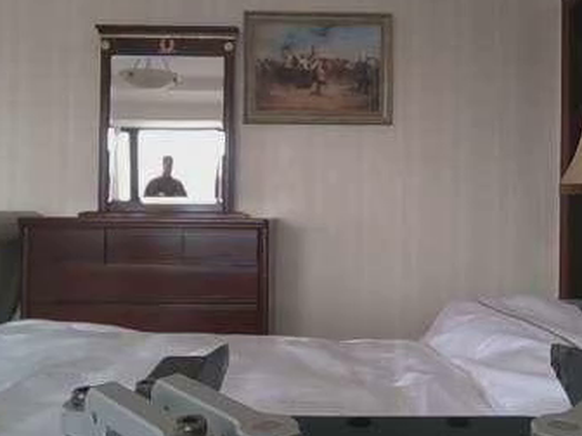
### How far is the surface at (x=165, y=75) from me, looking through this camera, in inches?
142.9 in

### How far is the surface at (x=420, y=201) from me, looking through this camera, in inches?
142.7 in

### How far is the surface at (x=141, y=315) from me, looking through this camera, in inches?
126.6 in

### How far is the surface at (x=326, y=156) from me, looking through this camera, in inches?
143.6 in

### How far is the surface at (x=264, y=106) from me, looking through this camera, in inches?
143.6 in

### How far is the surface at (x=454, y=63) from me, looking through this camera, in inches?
141.8 in

